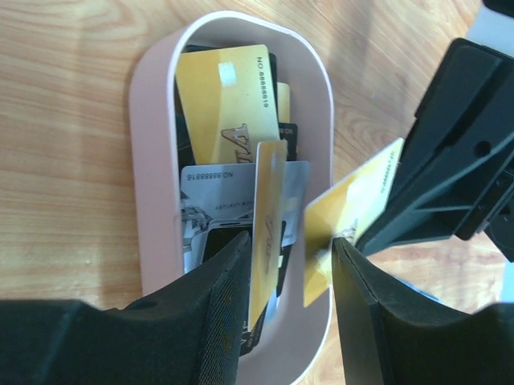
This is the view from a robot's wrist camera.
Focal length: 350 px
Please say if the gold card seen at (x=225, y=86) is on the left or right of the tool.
left
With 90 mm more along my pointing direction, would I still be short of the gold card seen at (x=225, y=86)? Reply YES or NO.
NO
